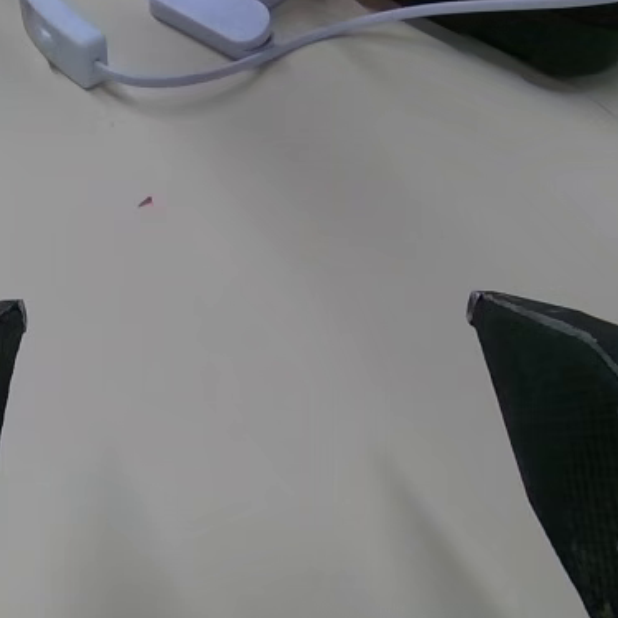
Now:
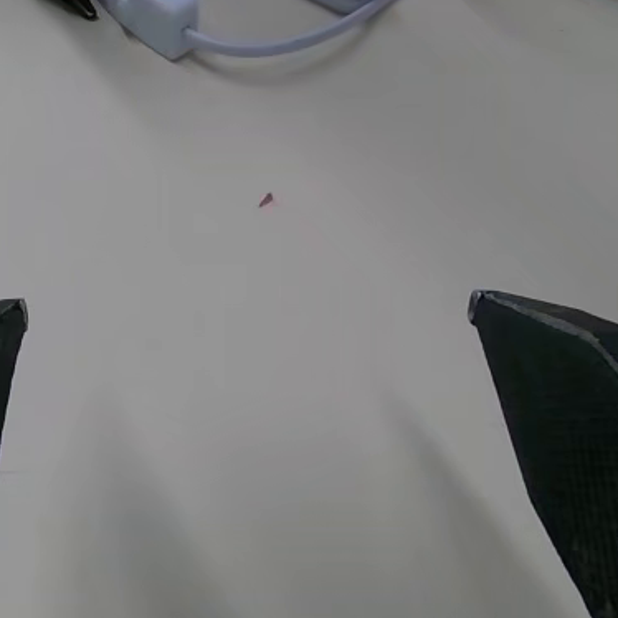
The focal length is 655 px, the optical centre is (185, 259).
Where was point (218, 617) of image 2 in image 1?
[36, 517]
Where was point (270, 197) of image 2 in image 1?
[151, 200]
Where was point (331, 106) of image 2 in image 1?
[217, 132]
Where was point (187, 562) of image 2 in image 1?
[17, 472]
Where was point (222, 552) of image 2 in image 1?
[50, 468]
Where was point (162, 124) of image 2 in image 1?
[68, 138]
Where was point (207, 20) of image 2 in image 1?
[122, 60]
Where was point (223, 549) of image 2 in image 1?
[52, 465]
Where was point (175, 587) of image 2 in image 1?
[3, 490]
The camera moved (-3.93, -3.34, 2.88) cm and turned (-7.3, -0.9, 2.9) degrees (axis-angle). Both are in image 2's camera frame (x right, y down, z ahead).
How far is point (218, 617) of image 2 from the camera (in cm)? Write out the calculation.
In image 1: (36, 517)
Lens distortion: small
With the camera's turn undone = (36, 517) rotated by (7.3, 0.9, -2.9) degrees = (63, 431)
Shift in y = 431 − 617 = -186 px
Pixels from centre = 431 − 259 = 172 px
Depth = (focal length × move down − pixels from centre × move ahead) ÷ shift = (655 × (-3.34) − 172 × 2.88) ÷ (-186) = (-2187.7 − 495.36) ÷ (-186) = -2683.06 ÷ (-186) = 14.4 cm
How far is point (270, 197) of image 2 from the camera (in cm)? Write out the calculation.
In image 1: (151, 200)
Lens distortion: small
With the camera's turn undone = (151, 200) rotated by (7.3, 0.9, -2.9) degrees = (156, 116)
Shift in x = 156 − 270 = -114 px
Pixels from centre = 156 − 185 = -29 px
Depth = (focal length × move right − pixels from centre × move ahead) ÷ shift = (655 × (-3.93) − (-29) × 2.88) ÷ (-114) = (-2574.15 − (-83.52)) ÷ (-114) = -2490.63 ÷ (-114) = 21.8 cm
